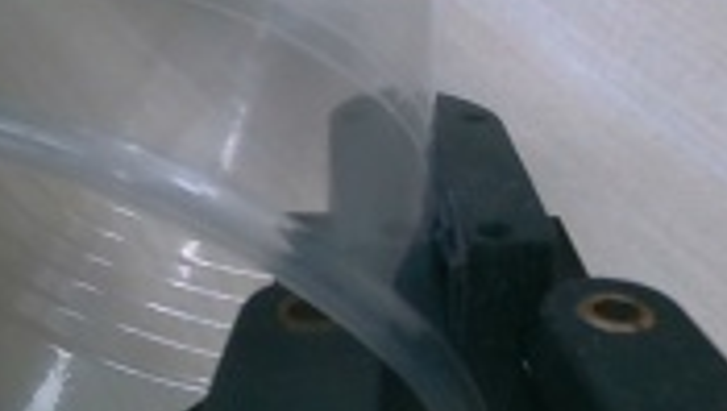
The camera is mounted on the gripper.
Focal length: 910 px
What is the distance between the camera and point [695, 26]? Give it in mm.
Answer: That's 165 mm.
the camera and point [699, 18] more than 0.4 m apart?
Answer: no
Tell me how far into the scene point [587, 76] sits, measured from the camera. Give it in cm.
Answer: Roughly 17.1 cm.
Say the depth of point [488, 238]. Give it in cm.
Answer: The depth is 7.9 cm.
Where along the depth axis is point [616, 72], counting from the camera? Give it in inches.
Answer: Roughly 6.6 in from the viewpoint.
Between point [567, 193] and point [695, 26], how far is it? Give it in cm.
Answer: I'd say 3.9 cm.
